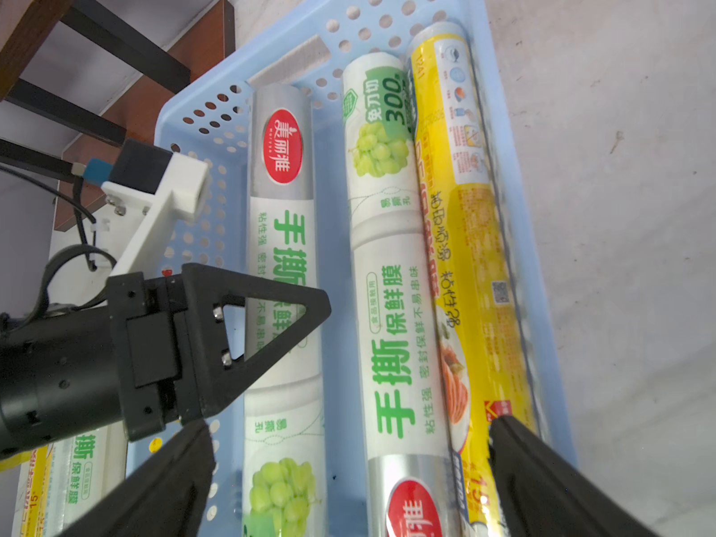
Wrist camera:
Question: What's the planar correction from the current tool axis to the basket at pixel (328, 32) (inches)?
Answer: It's 0.6 in to the left and 4.9 in up.

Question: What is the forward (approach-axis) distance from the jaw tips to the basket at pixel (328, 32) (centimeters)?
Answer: 17.1 cm forward.

